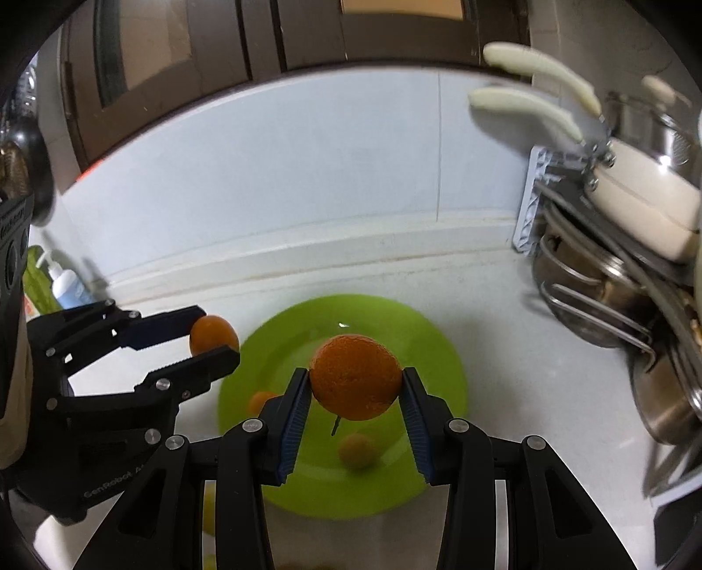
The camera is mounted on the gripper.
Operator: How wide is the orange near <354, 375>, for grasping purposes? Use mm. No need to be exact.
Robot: About 39 millimetres across.
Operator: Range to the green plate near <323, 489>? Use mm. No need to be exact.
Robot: Approximately 165 millimetres.
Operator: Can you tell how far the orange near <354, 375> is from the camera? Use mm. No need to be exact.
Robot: Maybe 104 millimetres.
